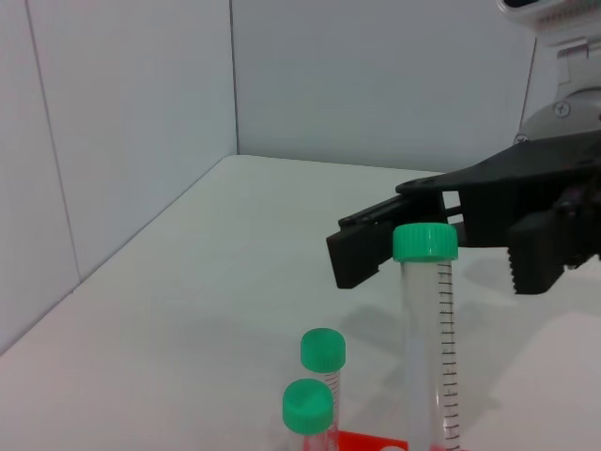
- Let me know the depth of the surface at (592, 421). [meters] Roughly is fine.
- The surface at (592, 421) sits about 0.38 m away.
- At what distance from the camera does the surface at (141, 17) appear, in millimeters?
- I'd say 539 mm.
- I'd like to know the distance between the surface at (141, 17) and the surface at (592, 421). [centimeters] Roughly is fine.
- I get 50 cm.
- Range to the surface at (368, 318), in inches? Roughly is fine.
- Its depth is about 19 in.
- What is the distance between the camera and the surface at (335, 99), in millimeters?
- Looks like 765 mm.
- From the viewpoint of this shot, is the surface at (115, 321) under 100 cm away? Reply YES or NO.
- YES
